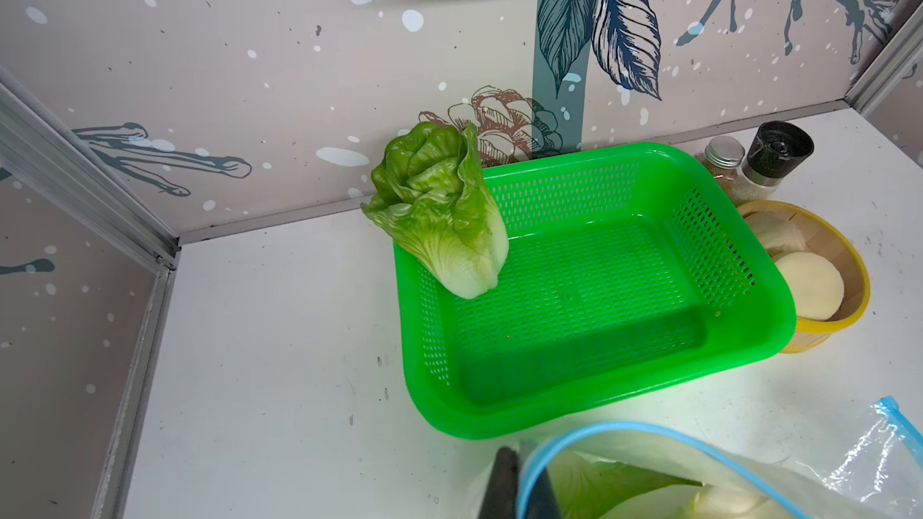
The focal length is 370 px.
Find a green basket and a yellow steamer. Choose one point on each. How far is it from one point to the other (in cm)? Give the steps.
Green basket: pixel (615, 384), depth ≈ 32.1 cm
Yellow steamer: pixel (855, 293), depth ≈ 41.0 cm
Difference in the image plane ≈ 29.7 cm
Depth difference = 41.0 - 32.1 = 8.9 cm
Straight-line distance = sqrt(difference in the image plane^2 + depth difference^2) = sqrt(29.7^2 + 8.9^2) = 31.0 cm
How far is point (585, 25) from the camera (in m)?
0.495
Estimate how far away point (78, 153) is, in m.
0.404
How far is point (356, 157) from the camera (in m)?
0.530
